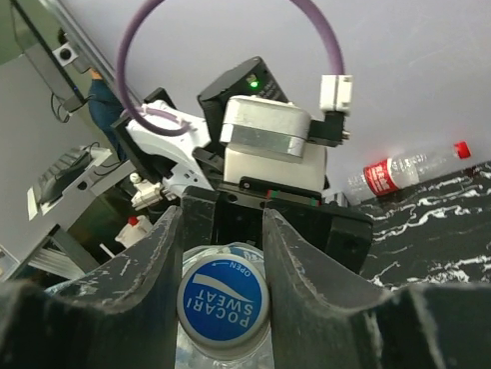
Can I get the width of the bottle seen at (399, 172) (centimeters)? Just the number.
5.9
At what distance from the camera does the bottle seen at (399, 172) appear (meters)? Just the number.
0.751
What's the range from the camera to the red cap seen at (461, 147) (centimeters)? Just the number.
70.9
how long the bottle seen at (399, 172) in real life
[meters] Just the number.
0.234
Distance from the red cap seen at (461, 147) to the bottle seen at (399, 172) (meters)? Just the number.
0.115
